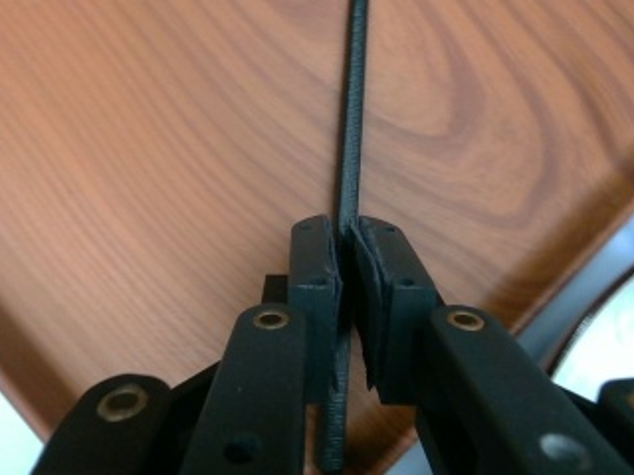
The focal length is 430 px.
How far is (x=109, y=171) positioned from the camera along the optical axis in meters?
0.109

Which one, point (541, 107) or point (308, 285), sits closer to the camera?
point (308, 285)

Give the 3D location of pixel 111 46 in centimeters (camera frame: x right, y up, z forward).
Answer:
(-5.5, 5.1, 11.3)

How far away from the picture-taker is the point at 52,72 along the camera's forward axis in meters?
0.110

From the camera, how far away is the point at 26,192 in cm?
10.5

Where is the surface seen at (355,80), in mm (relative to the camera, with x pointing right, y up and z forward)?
(11, 43, 118)

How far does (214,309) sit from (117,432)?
56mm

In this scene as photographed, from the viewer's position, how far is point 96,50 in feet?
0.368

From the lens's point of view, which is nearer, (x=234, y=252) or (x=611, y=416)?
(x=611, y=416)

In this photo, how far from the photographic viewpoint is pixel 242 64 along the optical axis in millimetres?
117

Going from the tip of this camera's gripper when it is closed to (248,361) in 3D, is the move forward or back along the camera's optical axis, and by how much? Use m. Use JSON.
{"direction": "back", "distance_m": 0.051}

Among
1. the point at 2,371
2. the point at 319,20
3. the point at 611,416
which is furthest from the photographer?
the point at 319,20

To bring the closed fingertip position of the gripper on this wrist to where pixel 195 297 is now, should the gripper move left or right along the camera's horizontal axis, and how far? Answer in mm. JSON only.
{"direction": "left", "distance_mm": 36}

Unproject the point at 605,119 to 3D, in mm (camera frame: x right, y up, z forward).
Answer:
(86, 35, 130)

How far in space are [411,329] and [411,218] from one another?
0.047 metres

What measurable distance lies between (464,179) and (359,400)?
0.218ft

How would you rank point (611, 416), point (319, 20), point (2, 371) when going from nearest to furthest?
point (611, 416) < point (2, 371) < point (319, 20)

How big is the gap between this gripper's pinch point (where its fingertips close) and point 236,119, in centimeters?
4.7

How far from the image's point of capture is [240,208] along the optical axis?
11.2cm

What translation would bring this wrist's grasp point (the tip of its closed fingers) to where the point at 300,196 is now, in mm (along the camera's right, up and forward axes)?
(-10, 17, 2)

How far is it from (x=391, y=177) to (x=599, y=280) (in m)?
0.068

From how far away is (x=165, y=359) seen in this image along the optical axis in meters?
0.105

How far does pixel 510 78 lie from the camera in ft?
0.418

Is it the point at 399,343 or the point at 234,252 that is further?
the point at 234,252

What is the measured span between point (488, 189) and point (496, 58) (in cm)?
4.0

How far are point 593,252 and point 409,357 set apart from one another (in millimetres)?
72

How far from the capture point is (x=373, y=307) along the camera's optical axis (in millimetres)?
81
